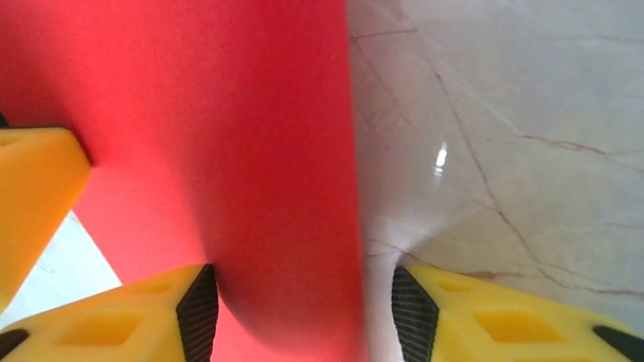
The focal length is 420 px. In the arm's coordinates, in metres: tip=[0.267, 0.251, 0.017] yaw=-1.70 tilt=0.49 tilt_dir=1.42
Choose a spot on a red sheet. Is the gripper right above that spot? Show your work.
Red sheet: at (155, 14)
Where the gripper would land: (311, 277)
Gap right in the picture: about -0.030 m
Gap up in the picture: about 0.058 m
Picture right, in the arm's axes = (cos(yaw), sin(yaw)) = (cos(-1.70), sin(-1.70)) = (-0.129, -0.992)
Picture up, in the arm's axes = (-sin(yaw), cos(yaw)) = (0.992, -0.129)
Move = gap right * picture right + gap up * picture up = -0.030 * (-0.129, -0.992) + 0.058 * (0.992, -0.129) = (0.061, 0.022) m
Goal = tip + move = (0.267, 0.251) + (0.061, 0.022) = (0.328, 0.273) m
Distance to move = sqrt(0.061^2 + 0.022^2) = 0.065 m
Lined up (within 0.02 m)? 0.065 >= 0.02, so no
